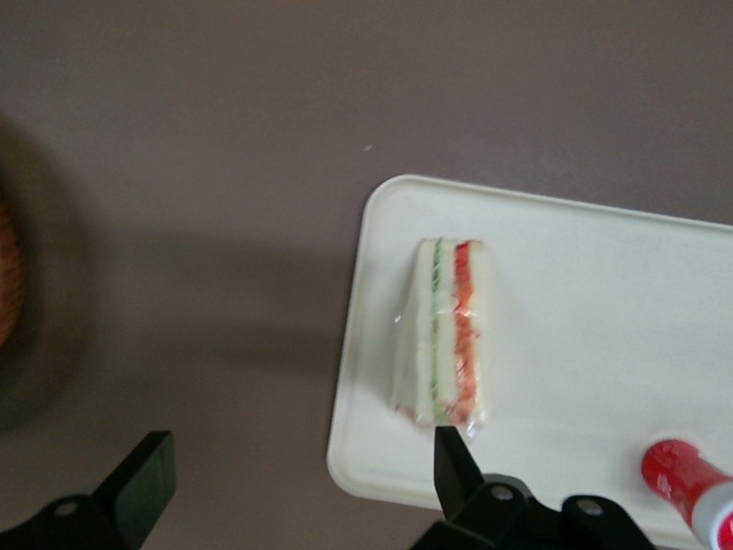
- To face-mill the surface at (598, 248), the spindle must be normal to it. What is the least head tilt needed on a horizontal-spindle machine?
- 90 deg
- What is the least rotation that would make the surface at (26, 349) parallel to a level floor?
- 0 deg
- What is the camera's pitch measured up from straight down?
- 7 deg
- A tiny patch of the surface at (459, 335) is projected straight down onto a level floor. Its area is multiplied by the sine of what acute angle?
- 41 deg
